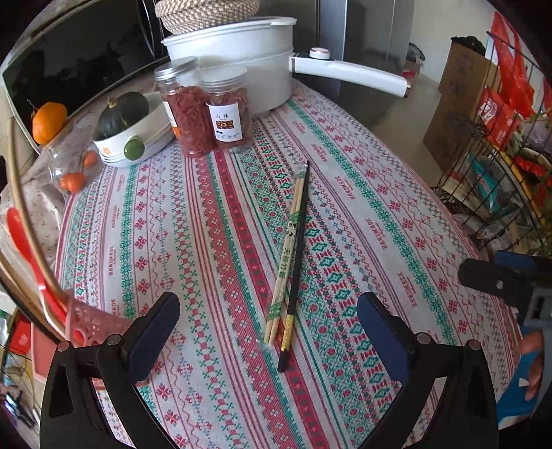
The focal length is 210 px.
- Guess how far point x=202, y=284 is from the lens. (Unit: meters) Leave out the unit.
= 0.200
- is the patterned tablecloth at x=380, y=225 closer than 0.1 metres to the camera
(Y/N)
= N.
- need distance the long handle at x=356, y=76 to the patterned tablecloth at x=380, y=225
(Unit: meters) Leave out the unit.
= 0.252
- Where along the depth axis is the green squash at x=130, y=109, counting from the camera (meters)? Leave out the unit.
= 0.240
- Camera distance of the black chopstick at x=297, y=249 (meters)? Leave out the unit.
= 0.212
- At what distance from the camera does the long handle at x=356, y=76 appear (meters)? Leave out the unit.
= 0.256
